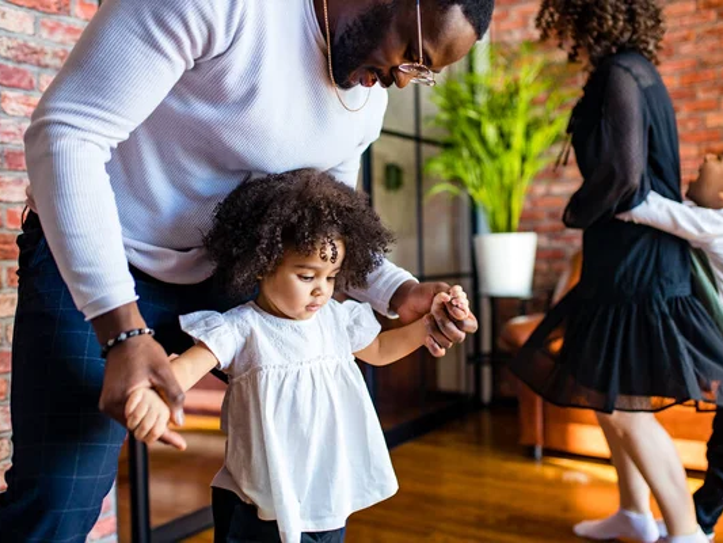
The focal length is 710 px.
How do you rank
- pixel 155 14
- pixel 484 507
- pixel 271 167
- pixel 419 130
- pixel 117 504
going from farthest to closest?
pixel 419 130 → pixel 484 507 → pixel 117 504 → pixel 271 167 → pixel 155 14

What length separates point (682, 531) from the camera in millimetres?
1851

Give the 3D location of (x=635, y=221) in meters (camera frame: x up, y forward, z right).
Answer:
(0.13, 1.85, 0.72)

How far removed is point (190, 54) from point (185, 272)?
13.8 inches

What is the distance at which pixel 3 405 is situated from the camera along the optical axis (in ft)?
5.77

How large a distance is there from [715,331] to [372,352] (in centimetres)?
105

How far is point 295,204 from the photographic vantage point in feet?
3.46

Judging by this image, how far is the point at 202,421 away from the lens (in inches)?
104

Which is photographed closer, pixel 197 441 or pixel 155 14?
pixel 155 14

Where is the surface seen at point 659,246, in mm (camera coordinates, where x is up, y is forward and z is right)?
(66, 1852, 786)

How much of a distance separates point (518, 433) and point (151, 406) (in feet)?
9.70

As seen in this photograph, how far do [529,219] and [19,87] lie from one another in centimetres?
286

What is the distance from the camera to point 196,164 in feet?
3.33

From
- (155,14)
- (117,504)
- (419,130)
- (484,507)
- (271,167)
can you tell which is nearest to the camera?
(155,14)

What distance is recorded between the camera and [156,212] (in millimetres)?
1019

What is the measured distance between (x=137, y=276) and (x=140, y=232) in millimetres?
78

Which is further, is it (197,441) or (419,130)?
(419,130)

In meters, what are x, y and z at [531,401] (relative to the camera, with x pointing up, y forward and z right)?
(-0.57, 3.10, 0.75)

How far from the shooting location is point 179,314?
113cm

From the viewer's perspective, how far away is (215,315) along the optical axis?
43.2 inches

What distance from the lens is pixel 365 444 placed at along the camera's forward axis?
3.82 ft

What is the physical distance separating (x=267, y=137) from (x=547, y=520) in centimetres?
190

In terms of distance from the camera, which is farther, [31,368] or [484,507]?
[484,507]
